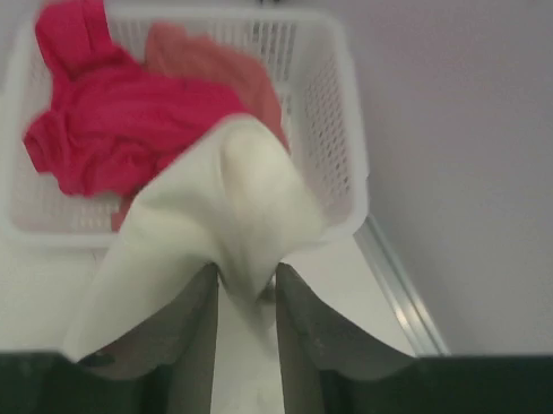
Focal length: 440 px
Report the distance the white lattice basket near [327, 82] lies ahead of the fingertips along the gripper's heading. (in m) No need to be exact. Looking down the gripper's axis, the fingertips are behind the white lattice basket near [327, 82] by 0.36 m.
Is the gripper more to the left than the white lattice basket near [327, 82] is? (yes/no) Yes.
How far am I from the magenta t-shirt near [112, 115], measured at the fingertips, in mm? The magenta t-shirt near [112, 115] is located 338 mm from the end effector's fingertips.
